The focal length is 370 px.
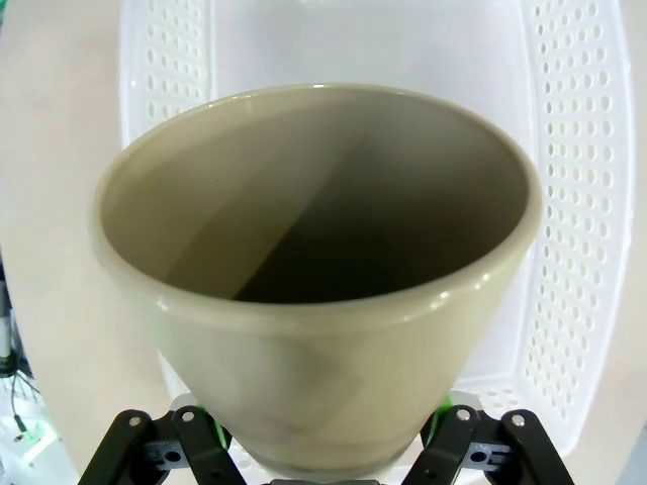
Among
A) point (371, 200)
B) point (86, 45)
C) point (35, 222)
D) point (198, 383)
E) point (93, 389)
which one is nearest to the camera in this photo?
point (198, 383)

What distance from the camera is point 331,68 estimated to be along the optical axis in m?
0.184

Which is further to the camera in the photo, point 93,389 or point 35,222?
point 93,389

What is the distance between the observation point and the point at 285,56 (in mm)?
183

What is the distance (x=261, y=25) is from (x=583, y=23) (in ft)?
0.570

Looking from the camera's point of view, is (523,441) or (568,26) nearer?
(523,441)

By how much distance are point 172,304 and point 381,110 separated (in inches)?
3.23

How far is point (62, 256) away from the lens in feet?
0.712

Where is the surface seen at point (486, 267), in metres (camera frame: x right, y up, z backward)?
(0.023, -0.002, -0.048)

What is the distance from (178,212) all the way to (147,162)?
0.058 feet

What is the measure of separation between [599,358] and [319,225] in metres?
0.148

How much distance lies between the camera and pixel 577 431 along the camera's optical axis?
0.488 feet

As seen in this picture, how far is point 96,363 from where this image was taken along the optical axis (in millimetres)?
237

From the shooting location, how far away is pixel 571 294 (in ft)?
0.543

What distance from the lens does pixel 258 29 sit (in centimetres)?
18.0

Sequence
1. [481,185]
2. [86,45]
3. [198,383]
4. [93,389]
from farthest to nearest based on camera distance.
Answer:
[93,389] → [86,45] → [481,185] → [198,383]

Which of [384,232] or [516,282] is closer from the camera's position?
[384,232]

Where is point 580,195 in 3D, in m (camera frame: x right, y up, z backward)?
(0.130, 0.031, -0.154)

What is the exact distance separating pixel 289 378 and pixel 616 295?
15.7 cm

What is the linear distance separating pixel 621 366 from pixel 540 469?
251 millimetres

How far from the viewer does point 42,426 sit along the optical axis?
0.416m

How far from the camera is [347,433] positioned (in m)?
0.069

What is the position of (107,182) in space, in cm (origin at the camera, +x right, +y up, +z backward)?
(-4.8, 1.6, -7.0)
